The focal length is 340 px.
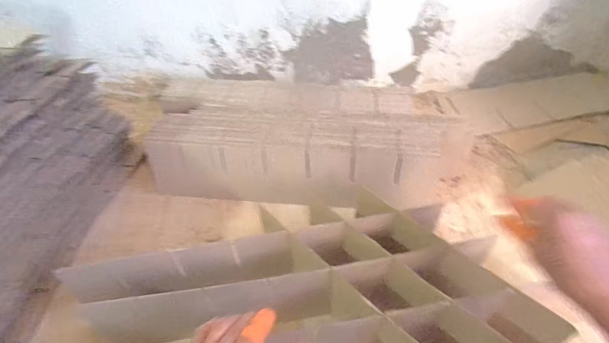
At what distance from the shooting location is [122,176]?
74.7 centimetres

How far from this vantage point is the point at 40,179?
541 mm

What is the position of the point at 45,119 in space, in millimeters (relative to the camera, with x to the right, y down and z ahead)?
(-406, -81, 539)

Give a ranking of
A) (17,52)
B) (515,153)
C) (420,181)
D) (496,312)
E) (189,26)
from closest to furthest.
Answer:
(496,312) → (17,52) → (420,181) → (515,153) → (189,26)

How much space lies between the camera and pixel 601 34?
84.3 cm

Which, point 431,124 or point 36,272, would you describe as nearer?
point 36,272

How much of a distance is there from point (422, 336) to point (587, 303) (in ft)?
0.680

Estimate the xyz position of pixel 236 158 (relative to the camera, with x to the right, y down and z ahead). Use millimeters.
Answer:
(-130, -24, 658)

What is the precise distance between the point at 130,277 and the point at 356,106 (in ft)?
1.668

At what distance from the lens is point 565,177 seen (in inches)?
25.76

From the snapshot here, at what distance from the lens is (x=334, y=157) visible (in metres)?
0.626

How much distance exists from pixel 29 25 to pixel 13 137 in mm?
555

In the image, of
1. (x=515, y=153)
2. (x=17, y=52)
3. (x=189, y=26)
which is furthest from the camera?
(x=189, y=26)

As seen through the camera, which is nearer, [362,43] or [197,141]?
[197,141]

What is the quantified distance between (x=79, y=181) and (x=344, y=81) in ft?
2.158

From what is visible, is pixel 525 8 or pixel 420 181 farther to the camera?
pixel 525 8

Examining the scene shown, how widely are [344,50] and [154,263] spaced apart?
0.668 m

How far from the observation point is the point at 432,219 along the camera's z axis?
541 millimetres

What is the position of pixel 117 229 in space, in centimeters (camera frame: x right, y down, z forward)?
(-36.4, 11.3, 66.7)

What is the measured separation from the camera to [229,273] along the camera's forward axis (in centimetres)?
51.6

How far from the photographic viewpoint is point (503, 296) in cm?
43.3

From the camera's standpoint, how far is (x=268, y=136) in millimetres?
644

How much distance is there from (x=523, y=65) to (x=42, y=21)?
49.06 inches
